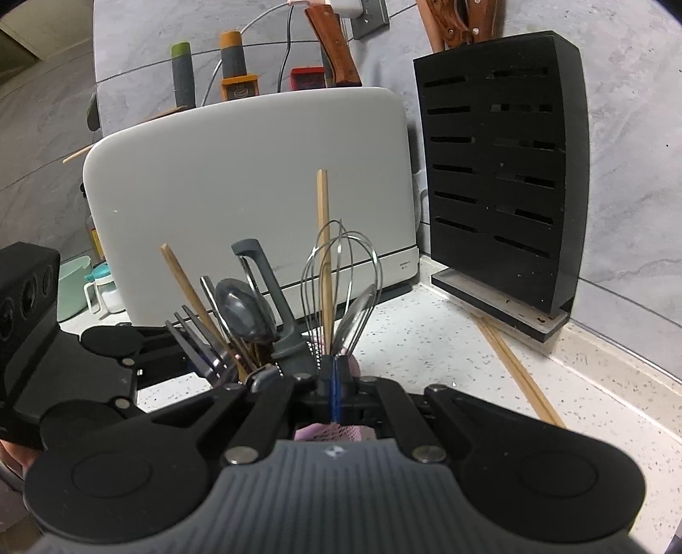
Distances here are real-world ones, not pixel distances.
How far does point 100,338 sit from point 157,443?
0.149m

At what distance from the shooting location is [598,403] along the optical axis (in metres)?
0.202

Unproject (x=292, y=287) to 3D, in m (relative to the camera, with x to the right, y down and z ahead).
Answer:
(-0.052, 0.001, 0.366)

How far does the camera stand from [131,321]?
0.955 feet

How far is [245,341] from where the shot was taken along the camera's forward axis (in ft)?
0.586

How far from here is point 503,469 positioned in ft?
0.158

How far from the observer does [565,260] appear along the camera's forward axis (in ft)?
0.684

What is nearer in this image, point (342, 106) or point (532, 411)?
point (532, 411)

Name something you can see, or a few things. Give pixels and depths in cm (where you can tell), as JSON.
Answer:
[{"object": "counter", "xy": [426, 341], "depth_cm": 34.0}, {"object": "grey peeler", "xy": [278, 295]}, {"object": "pale grey appliance", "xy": [256, 192], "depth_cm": 30.8}, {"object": "black slotted knife block", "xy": [503, 179], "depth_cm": 22.9}]

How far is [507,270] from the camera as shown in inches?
10.14

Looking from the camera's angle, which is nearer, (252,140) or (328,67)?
(252,140)

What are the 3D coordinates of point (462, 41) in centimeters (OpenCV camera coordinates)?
(11.5, -22.6, 21.2)

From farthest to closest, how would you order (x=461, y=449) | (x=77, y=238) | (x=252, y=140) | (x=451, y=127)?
1. (x=77, y=238)
2. (x=252, y=140)
3. (x=451, y=127)
4. (x=461, y=449)

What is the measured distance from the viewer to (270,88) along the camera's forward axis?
15.61 inches

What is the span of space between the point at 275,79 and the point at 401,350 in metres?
0.414

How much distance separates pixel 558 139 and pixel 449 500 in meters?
0.232

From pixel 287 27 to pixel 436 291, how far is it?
0.461 meters

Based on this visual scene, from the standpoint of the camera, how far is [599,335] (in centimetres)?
22.2
